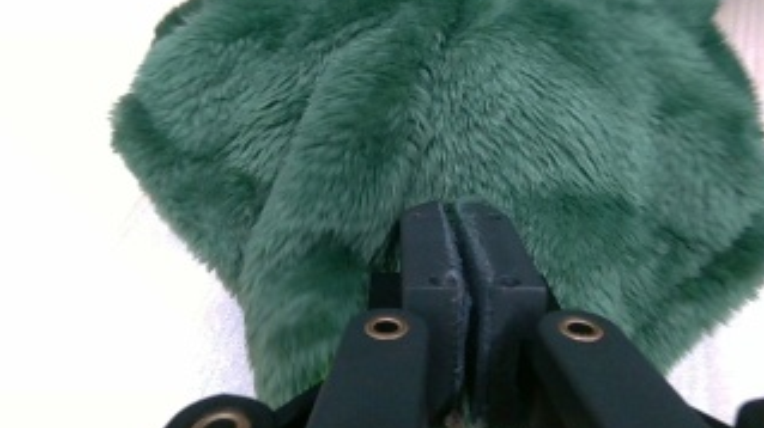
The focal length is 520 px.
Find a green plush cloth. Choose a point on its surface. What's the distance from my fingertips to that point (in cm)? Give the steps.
Where the fingertips would meet: at (449, 247), depth ≈ 11.4 cm
Green plush cloth: at (461, 94), depth ≈ 12.2 cm
Forward = object depth - fingertip depth = 12.2 - 11.4 = 0.8 cm
Right of the fingertips ≈ 0.4 cm
Down from the fingertips ≈ -3.5 cm
Straight-line distance = √(forward² + right² + down²) = √(0.8² + 0.4² + (-3.5)²) = 3.6 cm
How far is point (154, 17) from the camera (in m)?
0.200
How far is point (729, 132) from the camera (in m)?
0.112
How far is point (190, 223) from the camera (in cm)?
11.6
